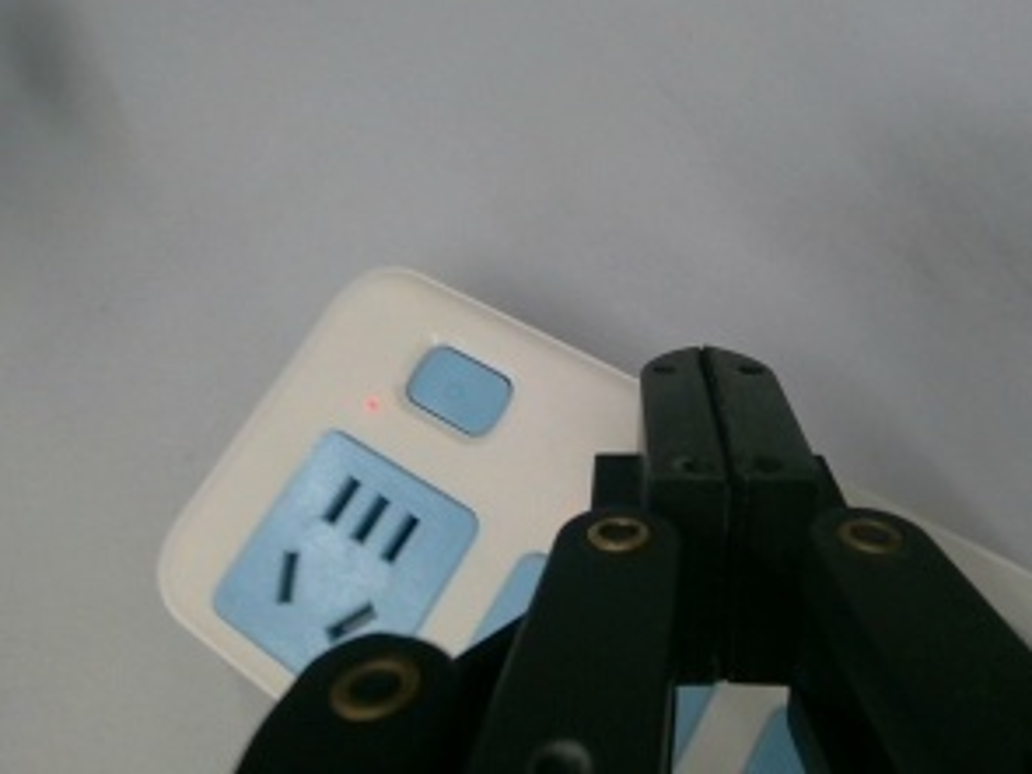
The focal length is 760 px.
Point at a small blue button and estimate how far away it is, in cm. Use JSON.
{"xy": [460, 390], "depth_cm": 12.5}
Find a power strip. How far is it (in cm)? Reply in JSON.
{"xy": [397, 485], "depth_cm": 12.1}
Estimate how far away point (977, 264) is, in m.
0.15
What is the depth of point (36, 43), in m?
0.23
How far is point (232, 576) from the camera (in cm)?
12.1
